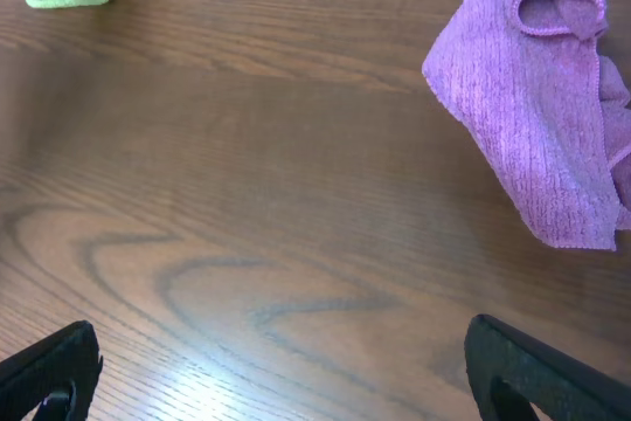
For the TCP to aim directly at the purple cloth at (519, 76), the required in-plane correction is 0.162 m to the right and 0.047 m up.
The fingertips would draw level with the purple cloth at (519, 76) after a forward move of 0.193 m.
